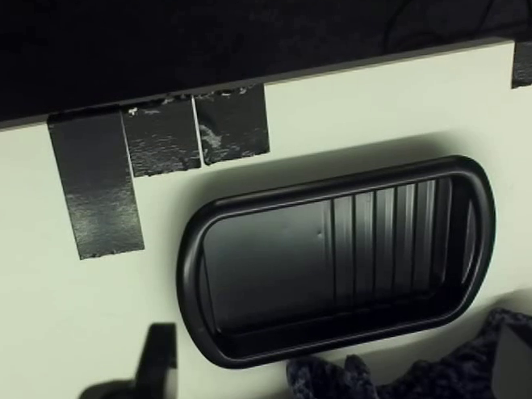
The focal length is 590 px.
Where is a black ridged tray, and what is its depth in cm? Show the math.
Position in the image: (265, 258)
Endpoints: (177, 295), (494, 229)
Size in pixels = √((494 − 177)² + (295 − 229)²) = 324 px
Physical size ≈ 25.9 cm
Depth = focal length × physical size ÷ size in pixels = 590 × 25.9 ÷ 324 = 47.2 cm
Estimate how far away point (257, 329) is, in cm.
50.5
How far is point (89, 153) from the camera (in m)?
0.415
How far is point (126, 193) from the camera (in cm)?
43.4
